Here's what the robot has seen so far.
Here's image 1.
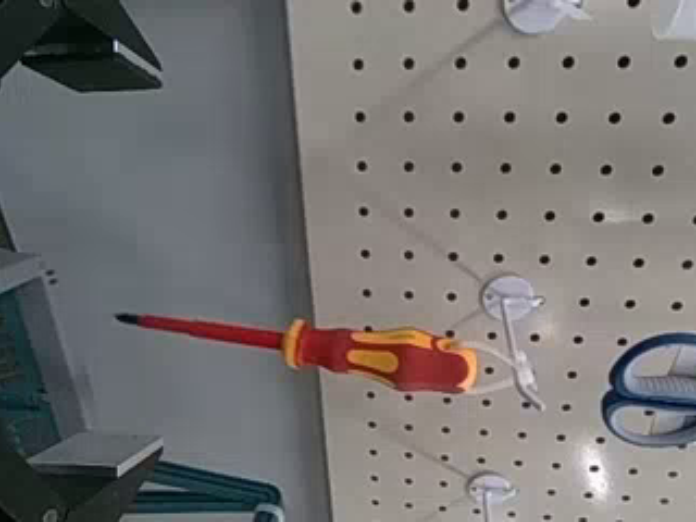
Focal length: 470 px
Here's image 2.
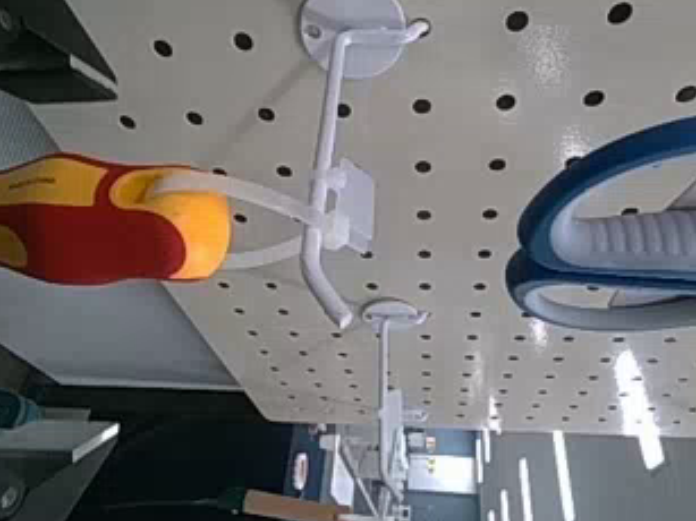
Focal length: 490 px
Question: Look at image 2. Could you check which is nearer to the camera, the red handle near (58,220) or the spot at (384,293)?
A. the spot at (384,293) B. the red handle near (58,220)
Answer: B

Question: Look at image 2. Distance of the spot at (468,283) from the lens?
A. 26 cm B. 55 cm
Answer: A

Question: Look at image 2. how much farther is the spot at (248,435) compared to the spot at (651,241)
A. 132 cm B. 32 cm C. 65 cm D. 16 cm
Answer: A

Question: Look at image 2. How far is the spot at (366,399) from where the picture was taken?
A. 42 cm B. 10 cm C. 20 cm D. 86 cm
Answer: A

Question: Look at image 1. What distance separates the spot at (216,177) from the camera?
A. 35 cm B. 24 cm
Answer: A

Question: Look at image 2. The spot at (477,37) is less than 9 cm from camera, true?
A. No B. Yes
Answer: A

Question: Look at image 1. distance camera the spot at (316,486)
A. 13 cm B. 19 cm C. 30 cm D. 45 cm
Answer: D

